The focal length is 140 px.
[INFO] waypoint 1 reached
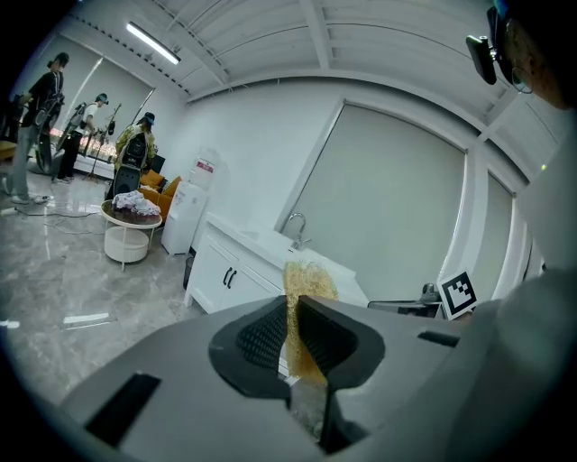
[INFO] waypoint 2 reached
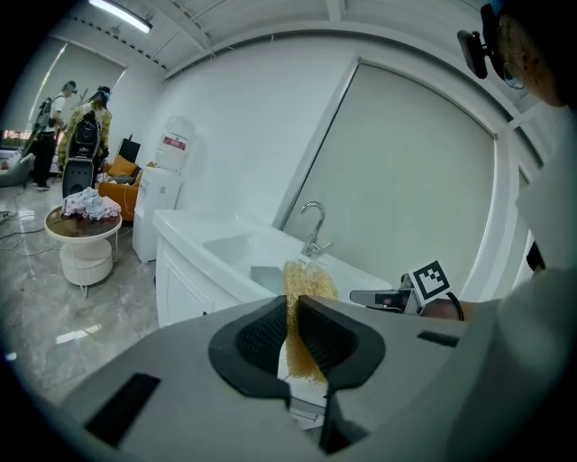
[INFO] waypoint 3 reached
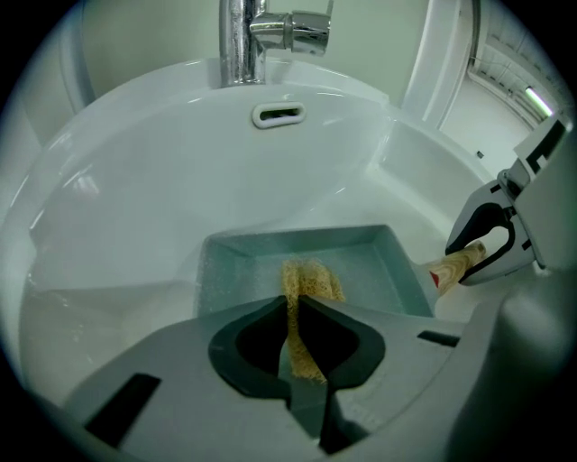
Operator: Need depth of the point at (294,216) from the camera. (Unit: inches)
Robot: 6.8
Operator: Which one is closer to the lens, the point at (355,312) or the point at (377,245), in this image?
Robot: point at (355,312)
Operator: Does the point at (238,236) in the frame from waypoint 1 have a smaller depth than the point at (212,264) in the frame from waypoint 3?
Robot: No
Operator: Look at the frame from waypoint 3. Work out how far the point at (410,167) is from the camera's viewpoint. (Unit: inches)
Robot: 8.3
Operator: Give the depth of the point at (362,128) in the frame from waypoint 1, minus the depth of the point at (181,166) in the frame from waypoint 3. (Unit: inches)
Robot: 43.0
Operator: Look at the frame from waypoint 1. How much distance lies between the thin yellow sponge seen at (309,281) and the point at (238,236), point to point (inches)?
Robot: 26.2
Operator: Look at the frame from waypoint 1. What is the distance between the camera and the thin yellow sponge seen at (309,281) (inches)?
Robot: 4.7
